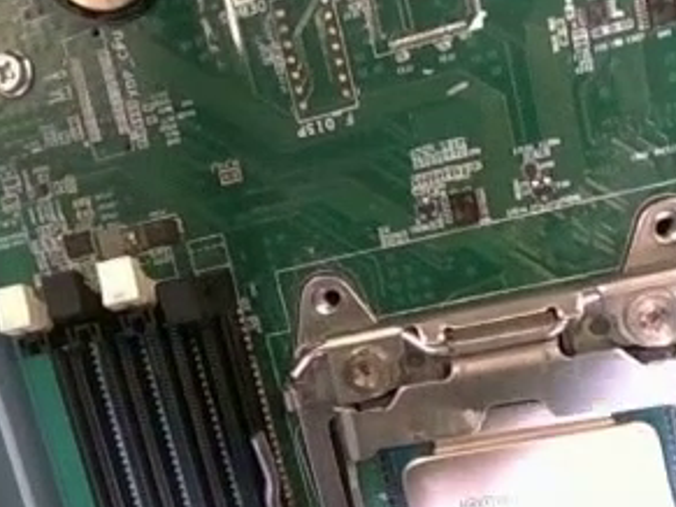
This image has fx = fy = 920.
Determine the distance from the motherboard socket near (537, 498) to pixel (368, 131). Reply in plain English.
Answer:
6.7 cm
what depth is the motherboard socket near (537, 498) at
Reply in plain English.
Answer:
Around 15.2 cm.
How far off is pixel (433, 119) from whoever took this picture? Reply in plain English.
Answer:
It's about 15.5 cm away.
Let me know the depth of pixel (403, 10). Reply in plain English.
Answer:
Looks like 15.3 cm.
